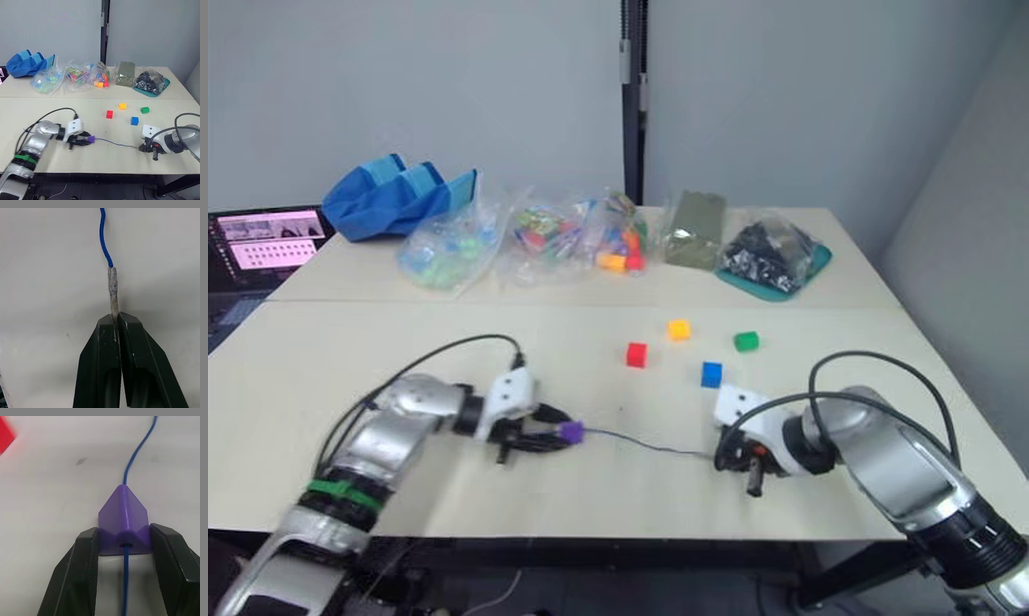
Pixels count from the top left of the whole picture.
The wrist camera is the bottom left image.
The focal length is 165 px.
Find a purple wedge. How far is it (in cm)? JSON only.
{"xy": [123, 520], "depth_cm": 8.1}
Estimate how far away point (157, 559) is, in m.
0.081
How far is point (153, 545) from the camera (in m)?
0.086
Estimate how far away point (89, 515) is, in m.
0.115
